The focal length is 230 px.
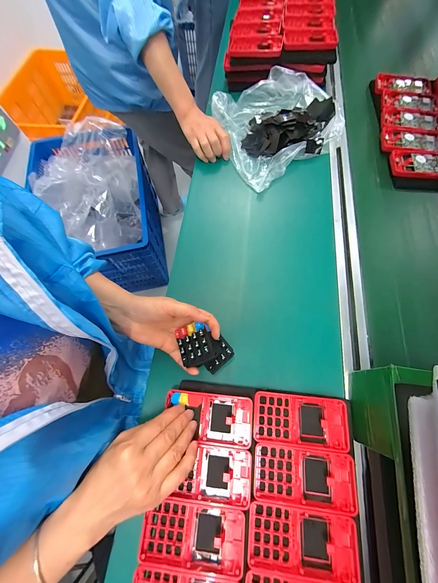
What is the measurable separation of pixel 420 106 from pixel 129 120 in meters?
0.844

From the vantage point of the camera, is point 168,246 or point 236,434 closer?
point 236,434

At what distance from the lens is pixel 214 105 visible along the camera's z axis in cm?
53.3

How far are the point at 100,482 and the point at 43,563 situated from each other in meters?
0.089

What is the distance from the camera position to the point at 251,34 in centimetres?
58.7

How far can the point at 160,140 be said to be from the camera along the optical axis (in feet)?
2.785

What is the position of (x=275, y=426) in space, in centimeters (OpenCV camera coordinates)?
(7.8, 18.6, 31.7)

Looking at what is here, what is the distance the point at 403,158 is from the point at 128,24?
60.7cm

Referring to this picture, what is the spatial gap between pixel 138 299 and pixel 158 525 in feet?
0.935

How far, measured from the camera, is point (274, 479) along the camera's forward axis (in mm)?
296

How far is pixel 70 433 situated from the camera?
0.813ft

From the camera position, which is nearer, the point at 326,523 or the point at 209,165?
the point at 326,523

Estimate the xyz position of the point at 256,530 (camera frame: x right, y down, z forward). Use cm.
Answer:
(4.6, 29.1, 27.9)

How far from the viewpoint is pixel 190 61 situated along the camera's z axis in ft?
5.513

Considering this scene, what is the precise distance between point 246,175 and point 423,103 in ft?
1.628

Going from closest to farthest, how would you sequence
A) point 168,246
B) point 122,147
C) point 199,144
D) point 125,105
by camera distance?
point 199,144
point 125,105
point 122,147
point 168,246

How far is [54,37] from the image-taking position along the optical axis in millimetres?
1354

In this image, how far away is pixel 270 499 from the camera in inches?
11.15

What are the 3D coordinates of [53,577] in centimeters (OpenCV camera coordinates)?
(-17.0, 29.5, 23.6)

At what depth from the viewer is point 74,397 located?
26.3 cm

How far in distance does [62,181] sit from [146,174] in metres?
0.392

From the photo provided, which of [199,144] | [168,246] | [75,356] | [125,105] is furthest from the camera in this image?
[168,246]
